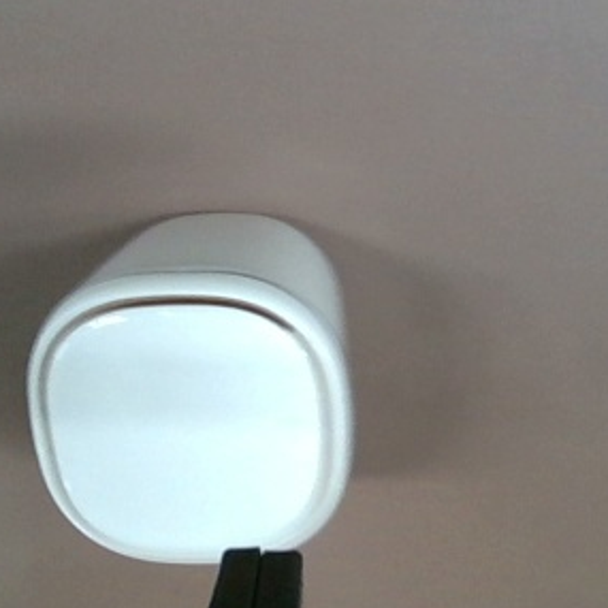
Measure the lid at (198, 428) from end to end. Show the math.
True size ≈ 12.3 cm
Edges: (40, 440), (333, 418)
Size in the image = √((333 - 40)² + (440 - 418)²) = 294 px
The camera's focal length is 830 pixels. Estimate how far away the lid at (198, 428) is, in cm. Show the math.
Depth = focal length × true size / size in the image = 830 × 12.3 / 294 = 34.7 cm
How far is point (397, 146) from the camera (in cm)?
42.5
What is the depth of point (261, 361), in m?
0.320
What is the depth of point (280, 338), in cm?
31.6
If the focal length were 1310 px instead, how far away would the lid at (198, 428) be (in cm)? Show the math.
Depth = focal length × true size / size in the image = 1310 × 12.3 / 294 = 54.8 cm
